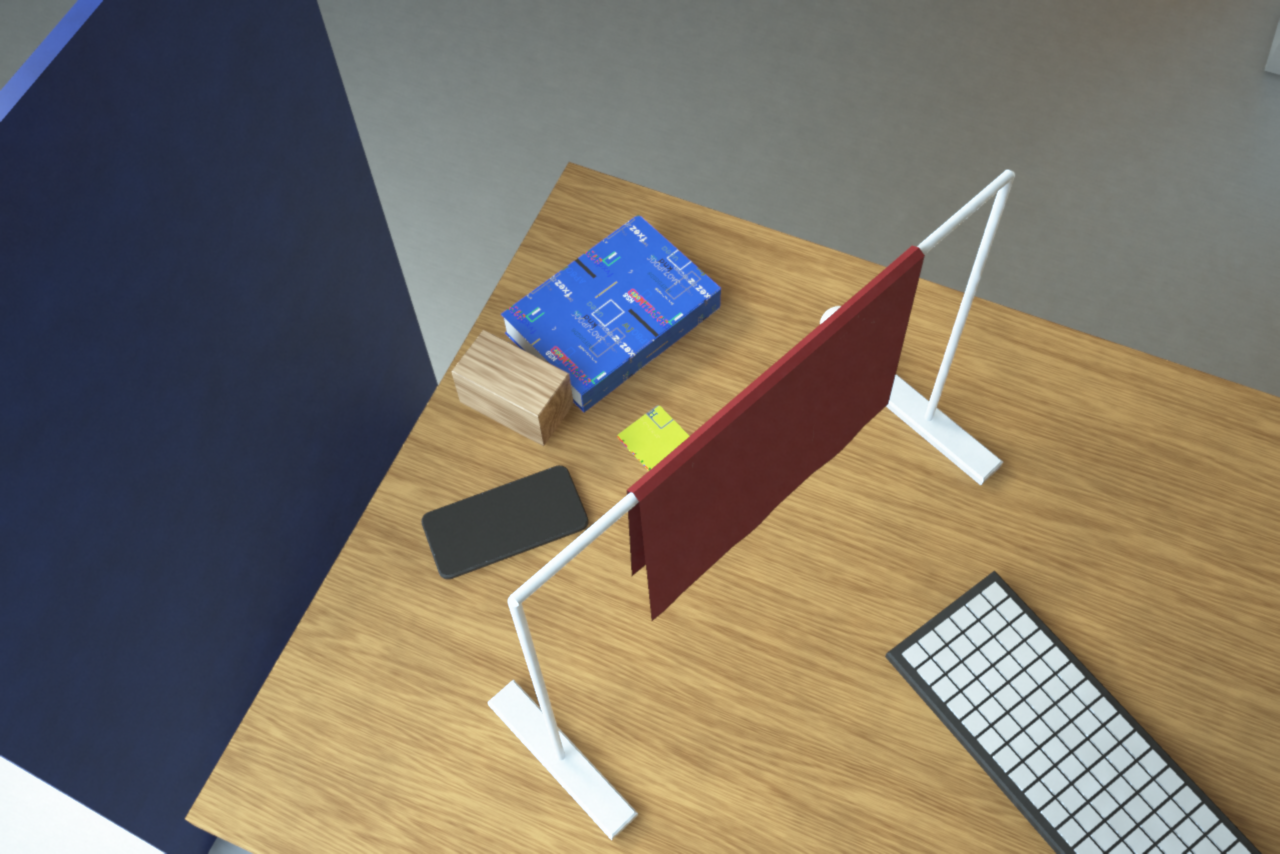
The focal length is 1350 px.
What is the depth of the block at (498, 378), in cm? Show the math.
Real span ≈ 11.3 cm
Edges: (461, 359), (565, 414)
Apparent span = sqrt((565 - 461)^2 + (414 - 359)^2) = 118 px
Depth = focal length * real span / apparent span = 1350 * 11.3 / 118 = 129.3 cm
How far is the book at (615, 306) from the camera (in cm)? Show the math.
Real span ≈ 18.0 cm
Edges: (546, 360), (682, 255)
Apparent span = sqrt((682 - 546)^2 + (360 - 255)^2) = 172 px
Depth = focal length * real span / apparent span = 1350 * 18.0 / 172 = 141.3 cm
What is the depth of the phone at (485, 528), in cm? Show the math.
Real span ≈ 14.7 cm
Edges: (430, 549), (578, 494)
Apparent span = sqrt((578 - 430)^2 + (549 - 494)^2) = 158 px
Depth = focal length * real span / apparent span = 1350 * 14.7 / 158 = 125.6 cm
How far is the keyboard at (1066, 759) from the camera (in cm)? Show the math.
Real span ≈ 13.0 cm
Edges: (1016, 807), (1123, 707)
Apparent span = sqrt((1123 - 1016)^2 + (807 - 707)^2) = 146 px
Depth = focal length * real span / apparent span = 1350 * 13.0 / 146 = 120.2 cm
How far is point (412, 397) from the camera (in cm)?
208.1
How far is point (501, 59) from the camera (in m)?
2.677
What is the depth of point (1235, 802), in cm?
113.5
